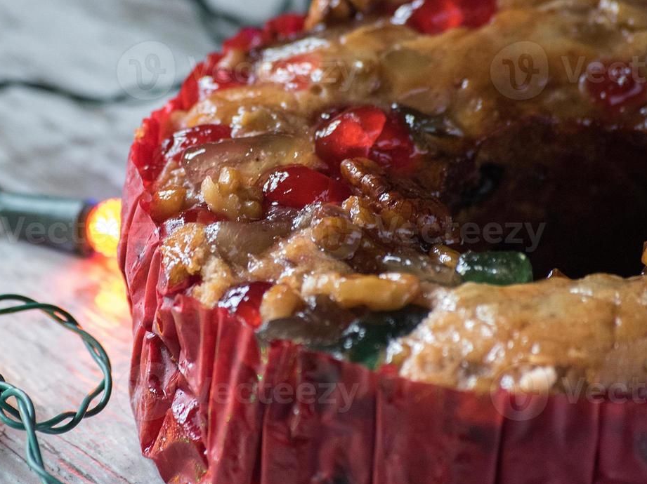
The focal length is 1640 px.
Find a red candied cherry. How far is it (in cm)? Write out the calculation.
Pixel: (366, 138)
Edges: (317, 135), (416, 146)
Apparent size = sqrt((416 - 317)**2 + (146 - 135)**2) = 100 px
True size ~ 1.8 cm
Distance = focal length * true size / apparent size = 1640 * 1.8 / 100 = 29.5 cm
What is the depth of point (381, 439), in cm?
25.6
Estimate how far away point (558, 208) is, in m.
0.33
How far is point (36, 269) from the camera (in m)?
0.36
